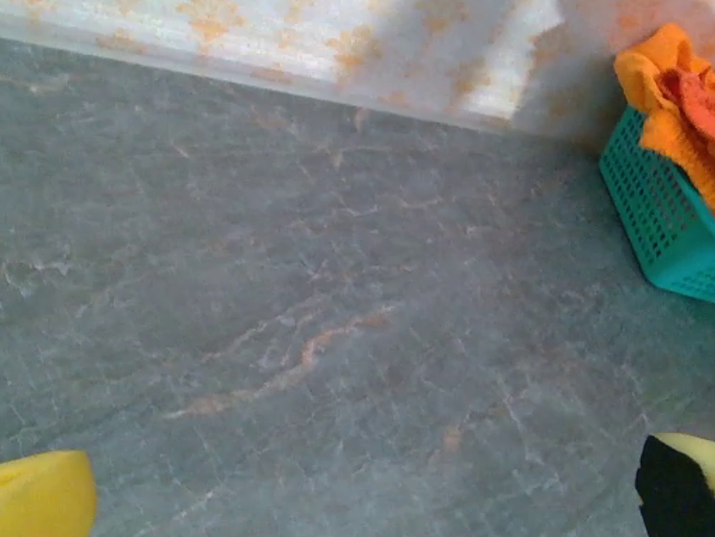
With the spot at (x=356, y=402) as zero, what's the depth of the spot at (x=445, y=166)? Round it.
Depth difference is 0.19 m.
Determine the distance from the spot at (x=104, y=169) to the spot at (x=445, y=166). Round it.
0.32 m
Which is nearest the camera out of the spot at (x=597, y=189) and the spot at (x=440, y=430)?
It looks like the spot at (x=440, y=430) is nearer.
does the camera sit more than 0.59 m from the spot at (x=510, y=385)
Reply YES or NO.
NO.
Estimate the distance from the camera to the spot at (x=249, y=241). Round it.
About 0.41 m.
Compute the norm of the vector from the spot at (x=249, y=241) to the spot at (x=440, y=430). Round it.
Close to 0.19 m.
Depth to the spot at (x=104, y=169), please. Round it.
Approximately 0.39 m.
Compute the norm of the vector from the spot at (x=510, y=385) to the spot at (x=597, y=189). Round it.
Around 0.34 m, point to point.
